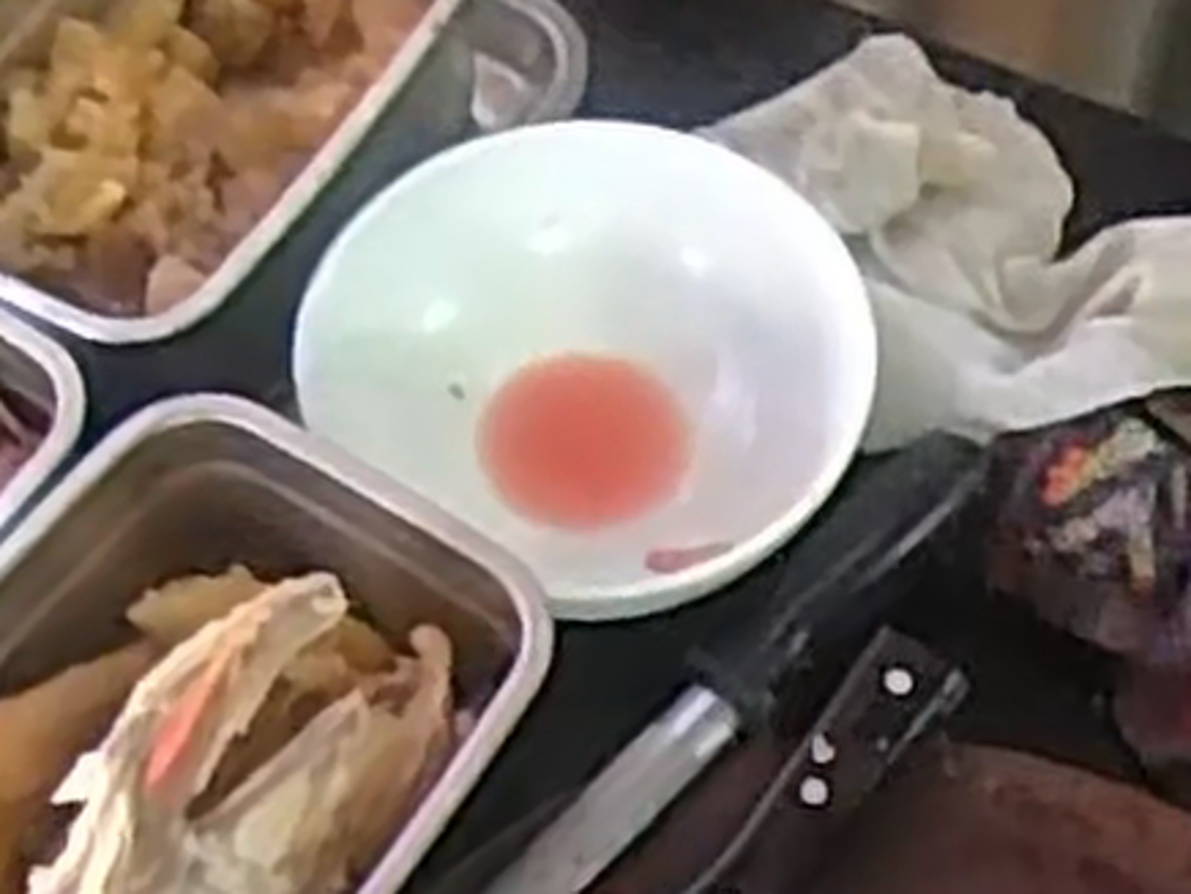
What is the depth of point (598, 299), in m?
0.626
